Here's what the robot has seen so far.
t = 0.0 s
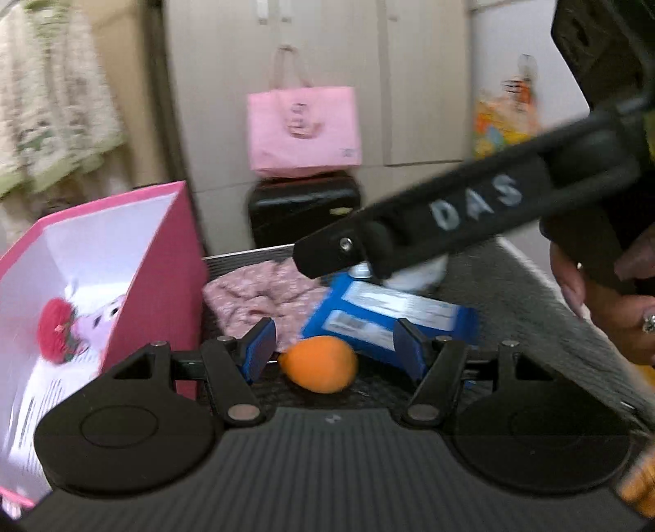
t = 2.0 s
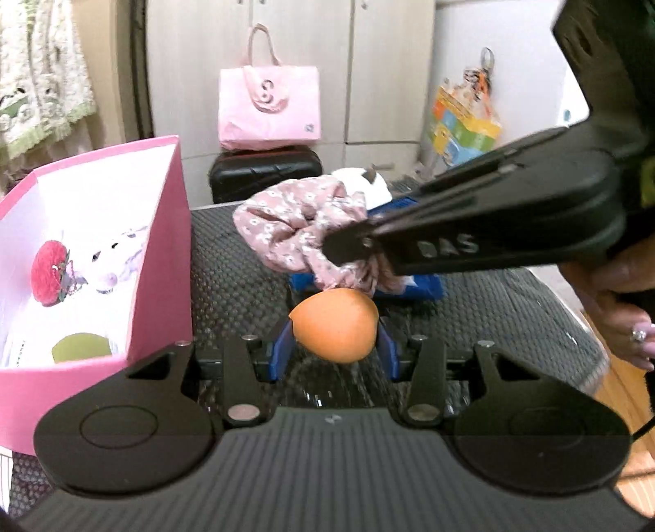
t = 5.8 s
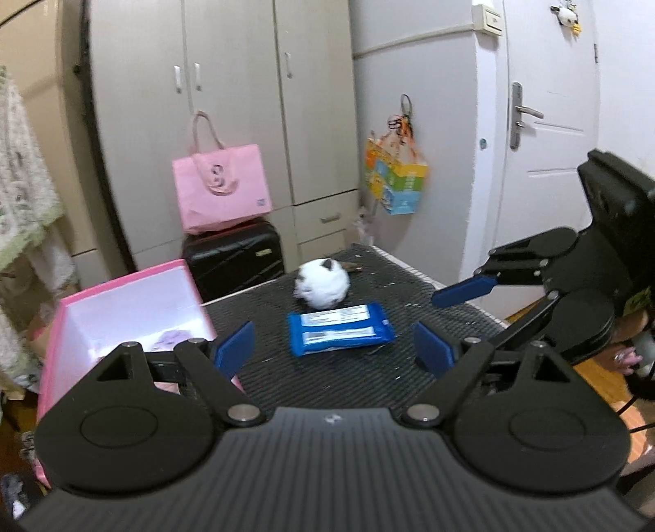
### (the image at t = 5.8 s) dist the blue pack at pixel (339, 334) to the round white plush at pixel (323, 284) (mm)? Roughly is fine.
About 79 mm

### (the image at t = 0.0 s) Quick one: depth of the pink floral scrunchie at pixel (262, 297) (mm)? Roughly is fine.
About 241 mm

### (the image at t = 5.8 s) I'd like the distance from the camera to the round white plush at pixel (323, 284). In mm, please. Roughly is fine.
About 431 mm

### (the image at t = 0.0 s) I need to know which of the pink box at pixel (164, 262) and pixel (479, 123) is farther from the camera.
Pixel (479, 123)

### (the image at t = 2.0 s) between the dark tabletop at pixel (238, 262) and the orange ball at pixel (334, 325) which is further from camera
The dark tabletop

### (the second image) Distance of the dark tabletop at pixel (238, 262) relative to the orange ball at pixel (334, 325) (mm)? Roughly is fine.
About 187 mm

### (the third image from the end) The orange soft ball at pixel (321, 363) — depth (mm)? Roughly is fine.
About 183 mm

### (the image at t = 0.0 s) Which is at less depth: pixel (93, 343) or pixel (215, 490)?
Pixel (215, 490)

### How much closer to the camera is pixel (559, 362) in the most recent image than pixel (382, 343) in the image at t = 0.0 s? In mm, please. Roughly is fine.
137 mm

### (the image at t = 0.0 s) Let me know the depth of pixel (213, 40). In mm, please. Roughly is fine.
About 725 mm

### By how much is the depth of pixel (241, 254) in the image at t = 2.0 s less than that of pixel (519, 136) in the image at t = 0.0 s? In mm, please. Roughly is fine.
328 mm

